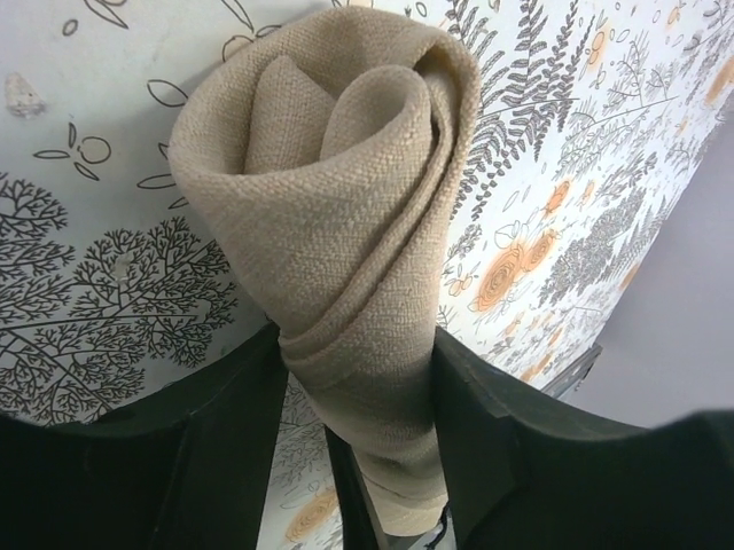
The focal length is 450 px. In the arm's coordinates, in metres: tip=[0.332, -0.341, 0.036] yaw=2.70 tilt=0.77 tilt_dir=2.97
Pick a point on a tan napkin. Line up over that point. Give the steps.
Tan napkin: pixel (264, 163)
Going straight down, the gripper lands at: (320, 306)
Offset right in the image ≈ -0.023 m
Offset up in the image ≈ 0.067 m
Image right, in the arm's axes = (cos(yaw), sin(yaw)) = (cos(2.70), sin(2.70)) = (-0.904, 0.427)
Image up, in the arm's axes = (-sin(yaw), cos(yaw)) = (-0.427, -0.904)
Move = offset right · image right + offset up · image up = -0.023 · (-0.904, 0.427) + 0.067 · (-0.427, -0.904) = (-0.008, -0.070) m
Target = tip + move = (0.332, -0.341) + (-0.008, -0.070) = (0.324, -0.411) m
Distance to move = √((-0.008)² + (-0.070)²) = 0.070 m
Lined up before the move (within 0.02 m)? 0.070 ≥ 0.02, so no
